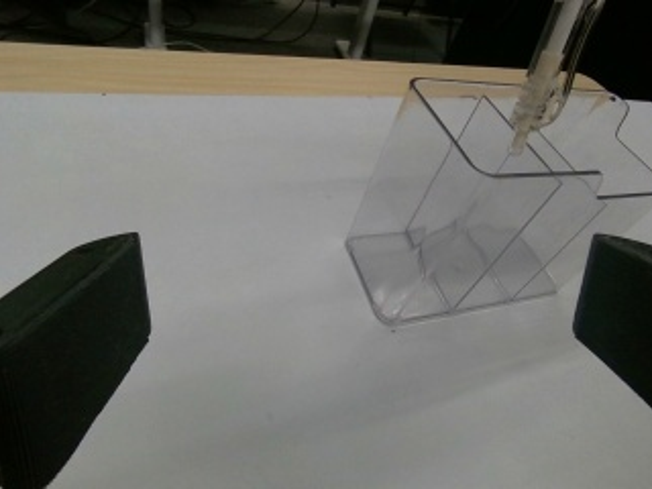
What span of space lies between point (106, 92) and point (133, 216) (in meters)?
0.143

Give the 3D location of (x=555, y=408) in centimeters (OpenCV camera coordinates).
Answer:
(11.4, 8.1, 21.6)

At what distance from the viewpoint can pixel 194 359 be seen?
19.0cm

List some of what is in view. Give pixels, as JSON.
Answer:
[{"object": "clear divided holder", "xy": [500, 214]}]

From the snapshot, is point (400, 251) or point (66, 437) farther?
point (400, 251)

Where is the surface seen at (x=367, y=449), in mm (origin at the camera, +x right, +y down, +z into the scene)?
(17, 85, 183)

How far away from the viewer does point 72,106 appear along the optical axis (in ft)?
0.902

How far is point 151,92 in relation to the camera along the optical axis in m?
0.333

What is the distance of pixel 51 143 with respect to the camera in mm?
251

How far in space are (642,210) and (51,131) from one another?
319mm

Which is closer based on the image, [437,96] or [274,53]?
[437,96]

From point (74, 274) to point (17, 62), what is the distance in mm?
335

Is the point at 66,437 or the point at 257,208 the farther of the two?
the point at 257,208

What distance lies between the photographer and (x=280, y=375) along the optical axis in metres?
0.195

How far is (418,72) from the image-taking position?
1.516ft

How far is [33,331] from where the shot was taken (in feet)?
0.196

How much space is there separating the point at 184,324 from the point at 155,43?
1498mm

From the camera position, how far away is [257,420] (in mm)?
180
